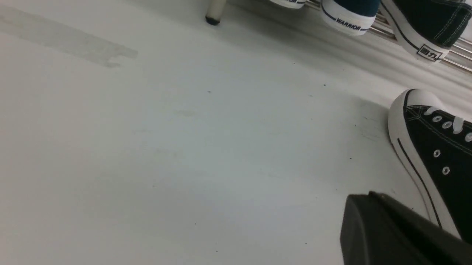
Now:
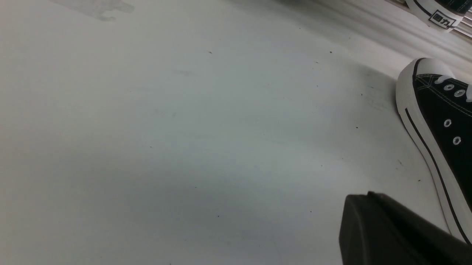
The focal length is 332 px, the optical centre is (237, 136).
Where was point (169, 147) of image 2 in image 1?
[171, 188]
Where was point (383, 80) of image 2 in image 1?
[376, 110]
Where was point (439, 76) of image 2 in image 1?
[428, 108]
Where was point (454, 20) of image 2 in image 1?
[441, 53]
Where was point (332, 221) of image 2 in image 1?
[327, 255]
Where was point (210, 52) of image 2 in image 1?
[209, 92]
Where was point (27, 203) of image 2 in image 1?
[40, 248]
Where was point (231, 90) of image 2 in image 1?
[229, 128]
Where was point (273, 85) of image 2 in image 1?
[269, 120]
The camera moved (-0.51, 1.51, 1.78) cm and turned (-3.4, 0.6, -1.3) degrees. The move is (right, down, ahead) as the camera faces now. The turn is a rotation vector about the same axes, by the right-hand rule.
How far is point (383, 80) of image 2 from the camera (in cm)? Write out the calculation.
Same point in image 1: (376, 110)
Lens distortion: small
With the camera's turn undone = (376, 110) rotated by (3.4, -0.6, 1.3) degrees = (374, 93)
Disparity in y = 93 - 80 = 13 px
Pixels from centre = 93 - 136 = -43 px
Depth = (focal length * move down - pixels from centre * move ahead) / disparity = (332 * 1.51 - (-43) * 1.78) / 13 = (501.32 - (-76.54)) / 13 = 577.86 / 13 = 44.5 cm
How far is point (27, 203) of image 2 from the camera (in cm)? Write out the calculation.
Same point in image 1: (40, 248)
Lens distortion: small
With the camera's turn undone = (40, 248) rotated by (3.4, -0.6, 1.3) degrees = (37, 223)
Disparity in y = 223 - 203 = 20 px
Pixels from centre = 223 - 136 = 87 px
Depth = (focal length * move down - pixels from centre * move ahead) / disparity = (332 * 1.51 - 87 * 1.78) / 20 = (501.32 - 154.86) / 20 = 346.46 / 20 = 17.3 cm
